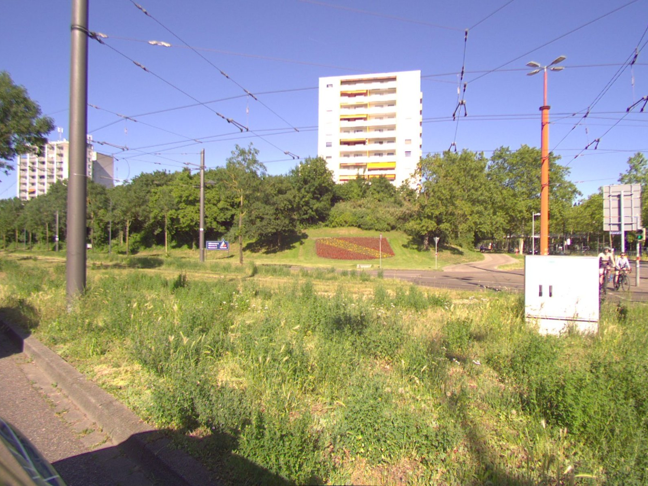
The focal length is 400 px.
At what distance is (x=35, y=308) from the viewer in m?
7.52

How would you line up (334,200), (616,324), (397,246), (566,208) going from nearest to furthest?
(616,324), (397,246), (334,200), (566,208)

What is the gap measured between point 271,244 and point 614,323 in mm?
46524

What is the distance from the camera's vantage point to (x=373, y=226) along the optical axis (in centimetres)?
5382

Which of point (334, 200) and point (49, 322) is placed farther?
point (334, 200)

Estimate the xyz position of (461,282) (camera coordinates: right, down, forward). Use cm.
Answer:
(731, 205, 2123)

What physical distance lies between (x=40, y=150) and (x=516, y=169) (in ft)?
237

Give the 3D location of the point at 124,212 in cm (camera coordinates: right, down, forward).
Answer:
(-1917, -289, 3972)

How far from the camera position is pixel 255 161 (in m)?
26.4

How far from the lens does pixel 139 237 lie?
7482 cm

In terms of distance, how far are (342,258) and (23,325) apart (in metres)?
37.1

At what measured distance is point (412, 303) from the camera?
9446 millimetres

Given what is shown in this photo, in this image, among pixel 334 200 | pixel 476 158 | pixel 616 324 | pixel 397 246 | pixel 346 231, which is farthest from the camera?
pixel 476 158

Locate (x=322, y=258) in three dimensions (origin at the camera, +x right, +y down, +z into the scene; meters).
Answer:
(-0.09, 1.67, 43.93)

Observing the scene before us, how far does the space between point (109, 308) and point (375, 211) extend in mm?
49721

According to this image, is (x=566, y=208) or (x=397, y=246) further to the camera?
(x=566, y=208)

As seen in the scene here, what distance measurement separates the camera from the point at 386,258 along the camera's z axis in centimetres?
4389

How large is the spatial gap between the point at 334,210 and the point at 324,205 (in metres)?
2.23

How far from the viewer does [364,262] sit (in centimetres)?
4196

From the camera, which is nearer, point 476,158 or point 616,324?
point 616,324

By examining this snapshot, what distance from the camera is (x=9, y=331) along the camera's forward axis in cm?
674

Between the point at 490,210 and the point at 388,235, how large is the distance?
26507mm

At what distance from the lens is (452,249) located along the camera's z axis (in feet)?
176
